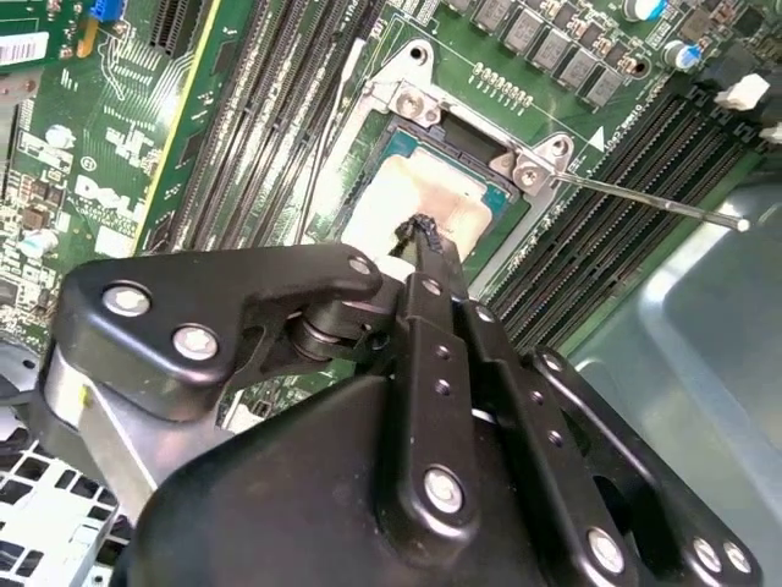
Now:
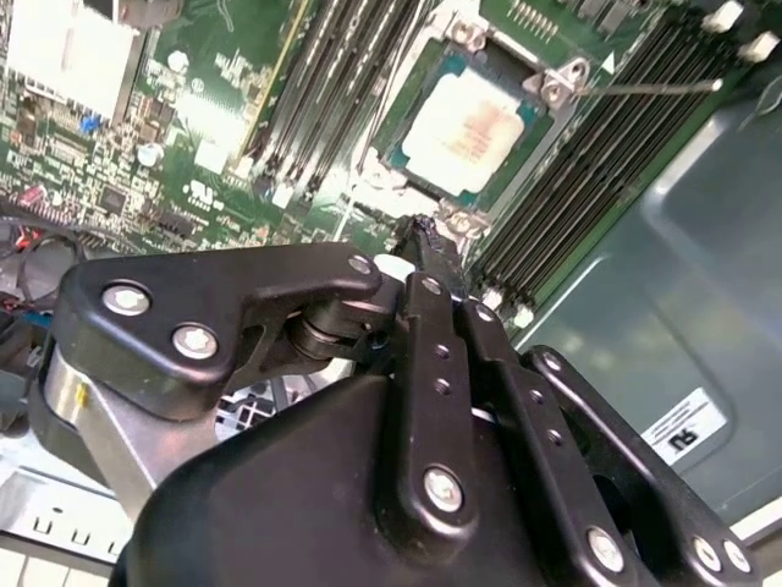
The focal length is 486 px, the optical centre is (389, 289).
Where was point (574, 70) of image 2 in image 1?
[555, 147]
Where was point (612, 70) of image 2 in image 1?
[602, 147]
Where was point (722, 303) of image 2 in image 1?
[742, 478]
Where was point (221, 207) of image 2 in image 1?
hidden
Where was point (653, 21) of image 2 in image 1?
[652, 91]
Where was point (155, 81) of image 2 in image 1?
[35, 159]
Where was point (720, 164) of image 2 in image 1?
[736, 267]
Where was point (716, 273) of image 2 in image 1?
[733, 427]
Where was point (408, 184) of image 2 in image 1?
hidden
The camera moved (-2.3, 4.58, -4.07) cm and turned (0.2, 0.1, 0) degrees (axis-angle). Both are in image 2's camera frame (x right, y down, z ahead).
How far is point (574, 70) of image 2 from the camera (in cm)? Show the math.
Match in image 1: (555, 147)
Lens distortion: small
Corrected for the turn = (555, 147) rotated by (-0.2, -0.1, 0) degrees = (554, 149)
Shift in y = 149 − 70 = 79 px
Pixels from centre = 149 − 289 = -140 px
Depth = (focal length × move down − pixels from centre × move ahead) / shift = (486 × 4.58 − (-140) × (-4.07)) / 79 = (2225.88 − 569.8) / 79 = 1656.08 / 79 = 21.0 cm
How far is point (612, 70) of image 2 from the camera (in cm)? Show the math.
Match in image 1: (602, 147)
Lens distortion: small
Corrected for the turn = (602, 147) rotated by (-0.2, -0.1, 0) degrees = (601, 149)
Shift in y = 149 − 70 = 79 px
Pixels from centre = 149 − 289 = -140 px
Depth = (focal length × move down − pixels from centre × move ahead) / shift = (486 × 4.58 − (-140) × (-4.07)) / 79 = (2225.88 − 569.8) / 79 = 1656.08 / 79 = 21.0 cm
